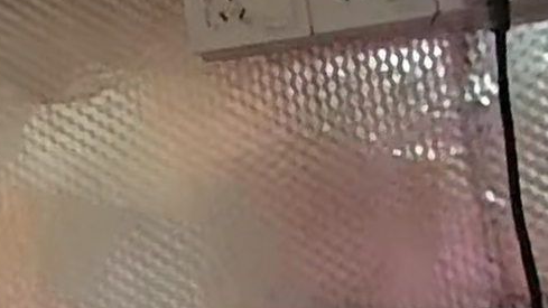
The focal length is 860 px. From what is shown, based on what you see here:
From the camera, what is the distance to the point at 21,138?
27.01 inches

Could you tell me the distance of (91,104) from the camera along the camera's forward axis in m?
0.674

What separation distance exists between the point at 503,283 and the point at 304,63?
0.714 feet

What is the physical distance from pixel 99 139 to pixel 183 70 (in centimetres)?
8.9

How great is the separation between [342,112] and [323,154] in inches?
1.37

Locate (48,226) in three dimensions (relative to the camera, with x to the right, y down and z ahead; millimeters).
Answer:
(-181, 59, 681)

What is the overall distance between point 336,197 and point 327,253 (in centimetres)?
4.3

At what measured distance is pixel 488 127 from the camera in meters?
0.650

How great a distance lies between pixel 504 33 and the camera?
64.3 centimetres

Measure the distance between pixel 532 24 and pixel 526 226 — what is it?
148 millimetres

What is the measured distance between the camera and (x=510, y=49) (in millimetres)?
643

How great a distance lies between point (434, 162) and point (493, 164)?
0.140 ft

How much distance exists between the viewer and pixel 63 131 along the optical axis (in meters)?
0.681

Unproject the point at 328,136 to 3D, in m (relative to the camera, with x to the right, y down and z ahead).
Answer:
(0.042, -0.014, 0.661)

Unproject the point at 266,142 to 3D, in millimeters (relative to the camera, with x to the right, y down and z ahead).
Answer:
(-6, -9, 662)

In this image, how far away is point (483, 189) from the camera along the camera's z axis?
2.125ft

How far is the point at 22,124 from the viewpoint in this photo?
687 mm

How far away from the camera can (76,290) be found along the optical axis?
26.43 inches
